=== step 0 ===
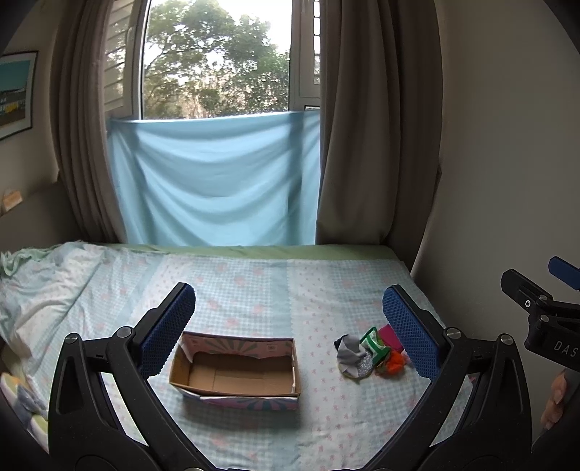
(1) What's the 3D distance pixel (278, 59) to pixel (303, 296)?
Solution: 109.2 cm.
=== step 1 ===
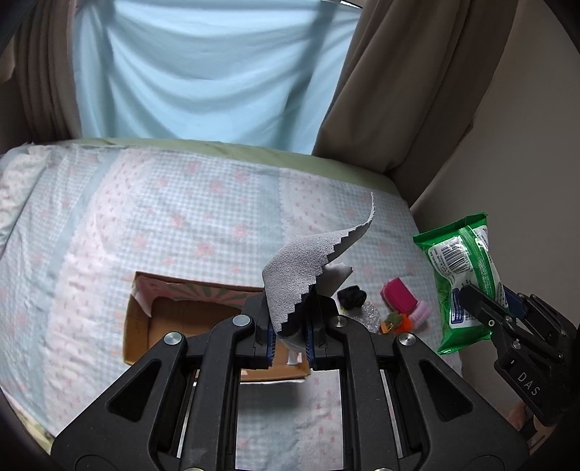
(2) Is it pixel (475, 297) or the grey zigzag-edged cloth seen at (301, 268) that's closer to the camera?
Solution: The grey zigzag-edged cloth seen at (301, 268).
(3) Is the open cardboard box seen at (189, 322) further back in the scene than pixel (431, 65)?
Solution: Nope.
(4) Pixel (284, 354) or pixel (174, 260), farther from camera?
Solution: Pixel (174, 260).
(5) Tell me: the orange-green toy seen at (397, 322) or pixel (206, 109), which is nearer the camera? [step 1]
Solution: The orange-green toy seen at (397, 322).
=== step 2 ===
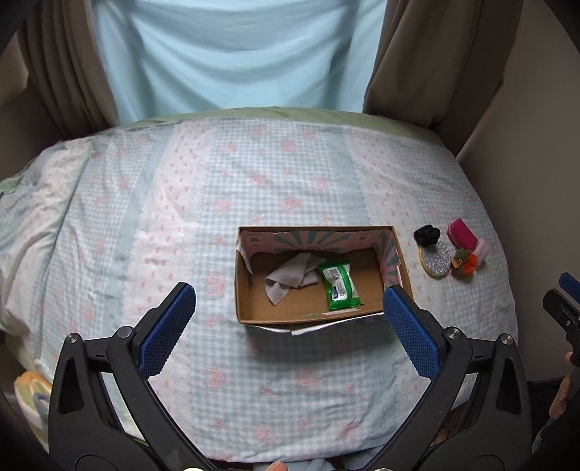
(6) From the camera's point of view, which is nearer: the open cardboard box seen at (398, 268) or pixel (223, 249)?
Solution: The open cardboard box seen at (398, 268).
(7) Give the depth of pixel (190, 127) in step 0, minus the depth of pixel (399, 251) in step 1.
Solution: 33.1 cm.
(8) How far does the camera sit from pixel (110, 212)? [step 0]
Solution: 95.5 cm.
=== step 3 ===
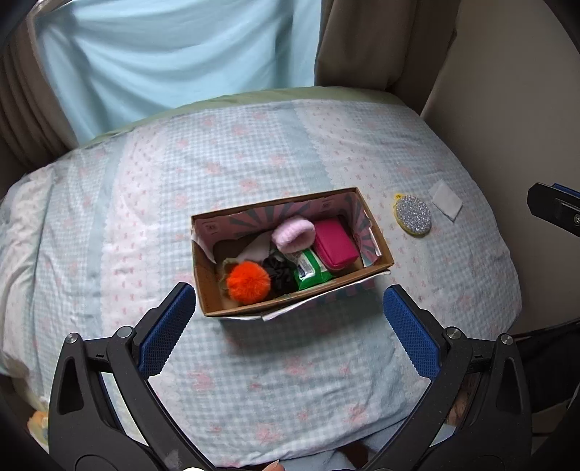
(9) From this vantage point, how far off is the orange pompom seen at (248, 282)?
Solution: 34.3 cm.
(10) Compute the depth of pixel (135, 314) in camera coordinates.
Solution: 35.0 cm.
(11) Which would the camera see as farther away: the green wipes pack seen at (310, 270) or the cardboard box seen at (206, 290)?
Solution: The green wipes pack.
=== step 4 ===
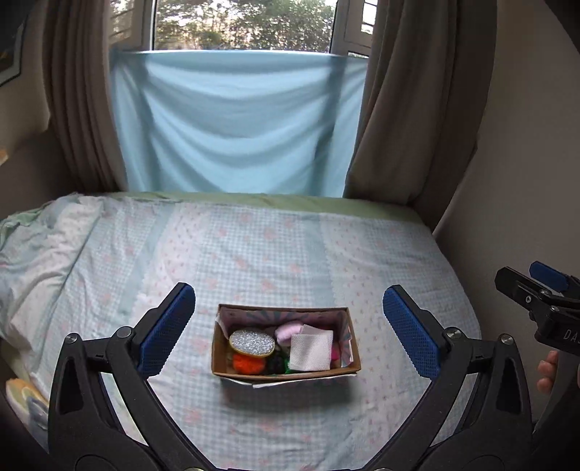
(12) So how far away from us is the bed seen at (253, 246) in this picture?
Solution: 74.5 cm.
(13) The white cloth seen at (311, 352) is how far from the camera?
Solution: 45.7 cm.
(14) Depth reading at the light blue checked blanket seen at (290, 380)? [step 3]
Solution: 32.2 cm.
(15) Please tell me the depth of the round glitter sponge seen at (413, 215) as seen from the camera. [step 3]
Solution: 49.0 cm.
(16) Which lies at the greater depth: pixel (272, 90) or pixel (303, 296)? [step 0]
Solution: Pixel (272, 90).
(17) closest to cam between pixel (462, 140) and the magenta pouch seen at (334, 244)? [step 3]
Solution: The magenta pouch seen at (334, 244).
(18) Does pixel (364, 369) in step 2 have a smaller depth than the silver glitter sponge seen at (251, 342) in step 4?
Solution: Yep.
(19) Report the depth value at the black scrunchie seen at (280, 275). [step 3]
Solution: 37.9 cm.
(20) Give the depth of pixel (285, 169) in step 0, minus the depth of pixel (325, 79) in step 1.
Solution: 33.7 cm.
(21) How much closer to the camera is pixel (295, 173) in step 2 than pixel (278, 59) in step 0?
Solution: 29.9 cm.
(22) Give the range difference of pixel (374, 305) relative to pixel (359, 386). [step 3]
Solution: 8.3 cm.
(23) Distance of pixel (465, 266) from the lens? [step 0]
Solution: 68.2 cm.
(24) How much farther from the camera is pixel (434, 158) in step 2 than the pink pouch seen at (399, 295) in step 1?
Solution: 19.1 cm.
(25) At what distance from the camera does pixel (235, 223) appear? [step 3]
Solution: 39.8 cm.
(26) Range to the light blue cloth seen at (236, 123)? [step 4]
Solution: 94.1 cm.
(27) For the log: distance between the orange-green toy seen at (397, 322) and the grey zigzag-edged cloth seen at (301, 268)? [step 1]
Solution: 49.8 cm.
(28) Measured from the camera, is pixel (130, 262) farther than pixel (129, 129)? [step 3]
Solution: Nope.
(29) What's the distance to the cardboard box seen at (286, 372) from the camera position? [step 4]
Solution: 43.0 cm.
